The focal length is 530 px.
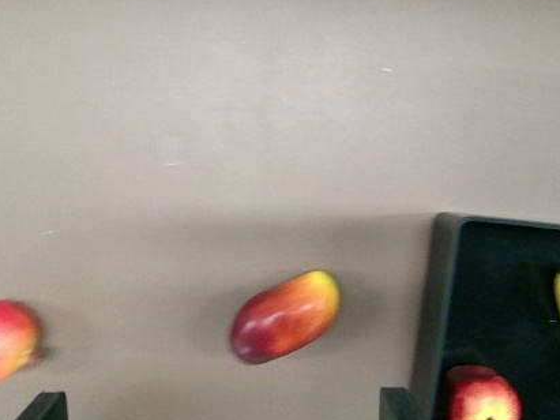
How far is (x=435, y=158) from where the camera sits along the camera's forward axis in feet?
1.755

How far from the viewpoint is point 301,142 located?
534 mm

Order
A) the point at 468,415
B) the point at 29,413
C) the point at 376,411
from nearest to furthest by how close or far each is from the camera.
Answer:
1. the point at 29,413
2. the point at 468,415
3. the point at 376,411

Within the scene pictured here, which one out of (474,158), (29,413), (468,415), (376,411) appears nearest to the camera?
(29,413)

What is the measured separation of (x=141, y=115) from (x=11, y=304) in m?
0.239

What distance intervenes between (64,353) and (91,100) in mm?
275

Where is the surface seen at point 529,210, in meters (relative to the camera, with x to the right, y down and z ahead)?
(0.252, 0.000, 0.542)

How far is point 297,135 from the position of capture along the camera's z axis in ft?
1.748

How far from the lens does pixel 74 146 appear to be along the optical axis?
1.758ft

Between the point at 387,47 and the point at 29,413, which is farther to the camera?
the point at 387,47

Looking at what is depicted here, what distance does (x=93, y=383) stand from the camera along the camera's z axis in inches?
22.52

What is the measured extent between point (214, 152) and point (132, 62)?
0.401ft

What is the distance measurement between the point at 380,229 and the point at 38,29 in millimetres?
403

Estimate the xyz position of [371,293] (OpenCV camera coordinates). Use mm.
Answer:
(95, 87, 555)

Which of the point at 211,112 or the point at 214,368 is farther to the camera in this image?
the point at 214,368

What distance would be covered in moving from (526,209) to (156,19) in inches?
16.48

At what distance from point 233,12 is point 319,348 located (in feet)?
1.165

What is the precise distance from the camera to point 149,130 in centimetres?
53.3

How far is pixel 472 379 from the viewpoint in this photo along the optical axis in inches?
20.47

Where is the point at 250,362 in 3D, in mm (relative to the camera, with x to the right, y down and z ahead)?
(-30, 151, 526)

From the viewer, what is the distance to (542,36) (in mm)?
517

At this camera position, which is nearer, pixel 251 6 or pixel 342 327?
pixel 251 6

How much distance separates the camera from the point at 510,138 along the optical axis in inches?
20.90
